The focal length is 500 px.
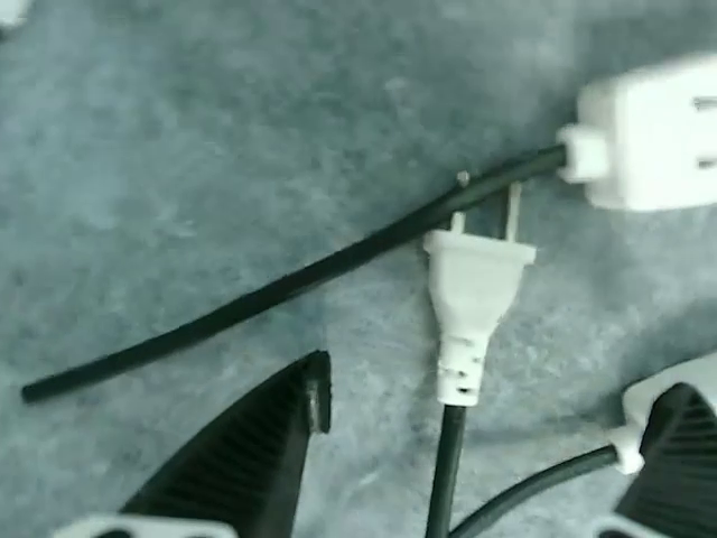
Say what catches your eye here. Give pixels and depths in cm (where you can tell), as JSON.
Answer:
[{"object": "white outlet socket", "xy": [655, 135], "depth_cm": 10.3}, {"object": "black cable", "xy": [280, 287]}, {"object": "white two-prong plug", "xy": [475, 289], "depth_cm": 11.6}]

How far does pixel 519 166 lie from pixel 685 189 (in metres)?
0.034

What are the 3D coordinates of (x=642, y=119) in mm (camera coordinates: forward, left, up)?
(103, -55, 31)

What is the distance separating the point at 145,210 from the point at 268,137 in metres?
0.032

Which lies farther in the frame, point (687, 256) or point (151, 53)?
point (687, 256)

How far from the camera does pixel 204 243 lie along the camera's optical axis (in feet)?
0.379

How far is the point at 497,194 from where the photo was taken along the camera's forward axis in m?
0.122

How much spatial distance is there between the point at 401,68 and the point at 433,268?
0.150ft

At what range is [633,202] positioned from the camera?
0.357ft

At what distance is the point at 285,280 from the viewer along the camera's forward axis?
11.8 cm

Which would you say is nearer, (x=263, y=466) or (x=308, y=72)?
(x=263, y=466)

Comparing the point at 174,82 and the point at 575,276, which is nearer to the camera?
the point at 174,82

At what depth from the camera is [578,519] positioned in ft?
0.476

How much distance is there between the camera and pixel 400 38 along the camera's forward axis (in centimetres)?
11.2

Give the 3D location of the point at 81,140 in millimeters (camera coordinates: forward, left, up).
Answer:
(108, 62, 27)

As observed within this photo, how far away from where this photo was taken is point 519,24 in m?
0.114

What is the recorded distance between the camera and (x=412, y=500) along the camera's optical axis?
13.6cm
